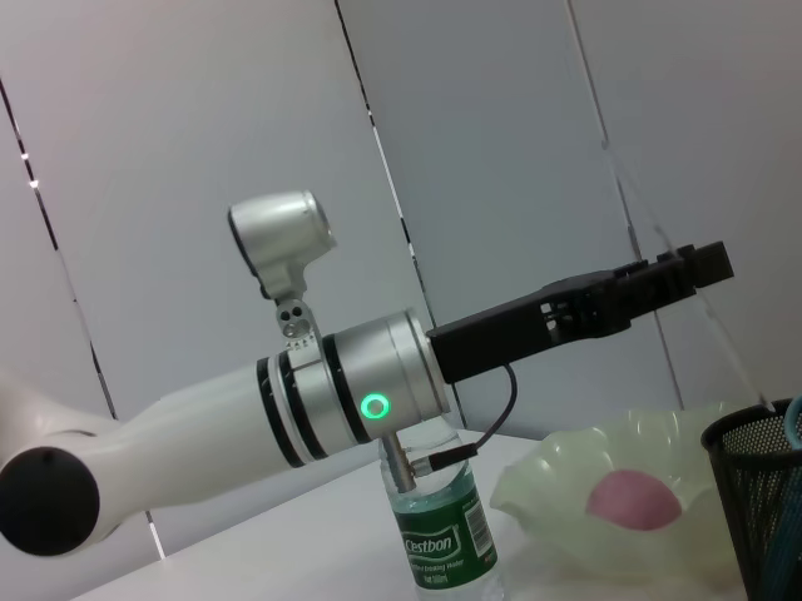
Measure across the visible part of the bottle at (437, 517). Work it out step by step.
True span ≈ 5.5 cm
Edges: (400, 529), (481, 505)
Span in the image = √((481 − 400)² + (529 − 505)²) = 84 px
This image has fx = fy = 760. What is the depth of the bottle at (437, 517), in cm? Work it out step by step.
Depth = focal length × true span ÷ span in the image = 760 × 5.5 ÷ 84 = 49.8 cm
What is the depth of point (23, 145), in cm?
79.0
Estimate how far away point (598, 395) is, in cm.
74.4
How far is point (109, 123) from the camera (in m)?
0.83
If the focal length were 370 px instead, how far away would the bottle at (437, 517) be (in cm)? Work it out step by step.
Depth = focal length × true span ÷ span in the image = 370 × 5.5 ÷ 84 = 24.2 cm
